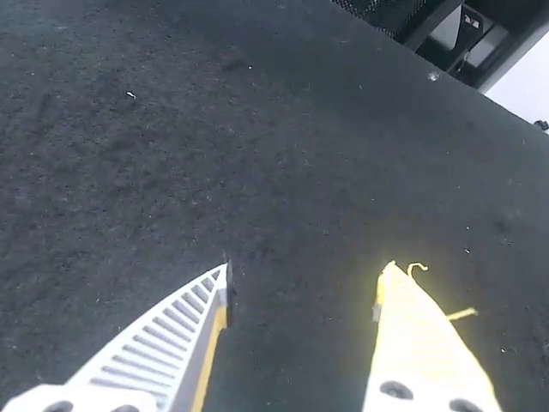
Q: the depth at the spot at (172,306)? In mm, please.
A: 101 millimeters.
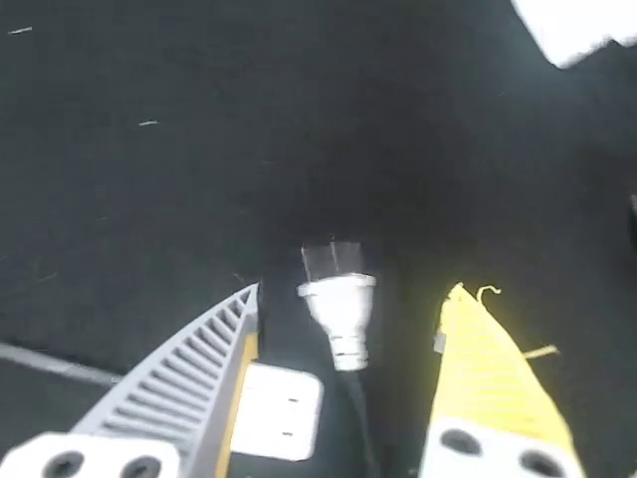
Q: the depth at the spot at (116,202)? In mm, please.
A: 197 millimeters.
